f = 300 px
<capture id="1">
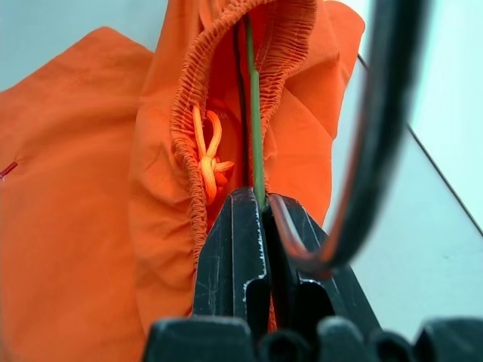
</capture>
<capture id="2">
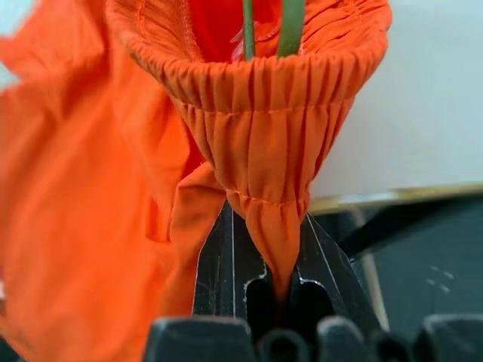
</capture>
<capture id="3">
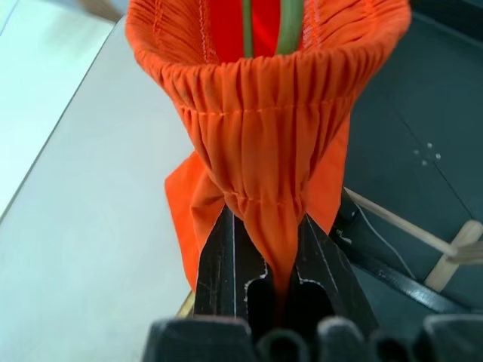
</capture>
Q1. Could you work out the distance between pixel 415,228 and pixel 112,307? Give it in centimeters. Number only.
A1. 94.1

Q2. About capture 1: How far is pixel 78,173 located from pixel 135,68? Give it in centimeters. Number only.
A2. 9.8

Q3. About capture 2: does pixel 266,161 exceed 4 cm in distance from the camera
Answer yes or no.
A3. Yes

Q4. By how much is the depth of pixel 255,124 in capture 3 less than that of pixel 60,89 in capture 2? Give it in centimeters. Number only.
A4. 15.0

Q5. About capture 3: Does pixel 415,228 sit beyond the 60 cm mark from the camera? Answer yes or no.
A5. Yes

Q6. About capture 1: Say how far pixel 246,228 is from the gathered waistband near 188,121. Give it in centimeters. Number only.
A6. 6.3

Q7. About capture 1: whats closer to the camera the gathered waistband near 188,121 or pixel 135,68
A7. gathered waistband near 188,121

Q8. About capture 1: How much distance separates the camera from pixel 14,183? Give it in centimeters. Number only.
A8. 18.8

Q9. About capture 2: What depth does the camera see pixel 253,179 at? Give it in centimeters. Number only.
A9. 6.0

